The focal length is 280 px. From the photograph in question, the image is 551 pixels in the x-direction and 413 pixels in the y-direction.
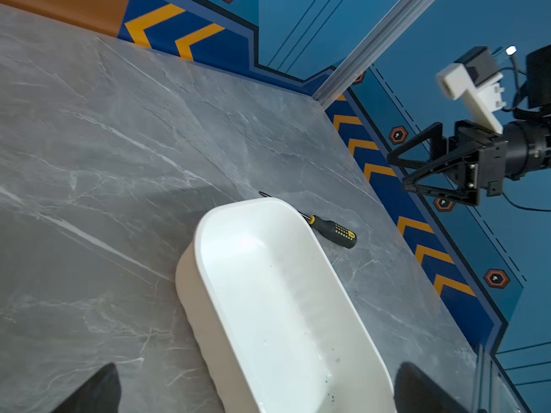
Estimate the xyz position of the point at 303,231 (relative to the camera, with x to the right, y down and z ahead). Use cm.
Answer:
(3.2, 2.9, 33.5)

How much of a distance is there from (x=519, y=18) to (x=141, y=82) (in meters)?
0.770

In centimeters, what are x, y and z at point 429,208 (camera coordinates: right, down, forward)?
(40.0, 0.6, 76.2)

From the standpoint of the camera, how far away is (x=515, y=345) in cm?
68.4

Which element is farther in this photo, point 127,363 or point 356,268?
point 356,268

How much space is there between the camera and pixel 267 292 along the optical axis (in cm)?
32.4

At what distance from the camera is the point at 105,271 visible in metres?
0.219

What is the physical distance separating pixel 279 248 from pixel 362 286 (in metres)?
0.200

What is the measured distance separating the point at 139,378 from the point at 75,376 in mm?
41

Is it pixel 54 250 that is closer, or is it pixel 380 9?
pixel 54 250

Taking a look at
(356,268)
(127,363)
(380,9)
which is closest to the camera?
(127,363)

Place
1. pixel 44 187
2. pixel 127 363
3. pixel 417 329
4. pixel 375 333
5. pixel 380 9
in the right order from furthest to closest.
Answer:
pixel 380 9, pixel 417 329, pixel 375 333, pixel 44 187, pixel 127 363

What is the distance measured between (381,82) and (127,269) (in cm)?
79.0

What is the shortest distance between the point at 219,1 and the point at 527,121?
446 mm

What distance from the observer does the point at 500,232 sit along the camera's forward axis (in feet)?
2.249

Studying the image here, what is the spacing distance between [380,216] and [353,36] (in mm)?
412

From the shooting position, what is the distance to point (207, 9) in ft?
1.464

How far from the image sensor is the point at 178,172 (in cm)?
32.4

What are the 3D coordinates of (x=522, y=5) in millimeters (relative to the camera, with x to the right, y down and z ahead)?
(512, -389, 633)

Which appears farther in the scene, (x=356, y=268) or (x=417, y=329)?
(x=417, y=329)

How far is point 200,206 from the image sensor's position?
12.60 inches

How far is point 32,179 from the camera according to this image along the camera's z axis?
0.711ft

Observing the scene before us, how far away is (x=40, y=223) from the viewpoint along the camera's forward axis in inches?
8.07
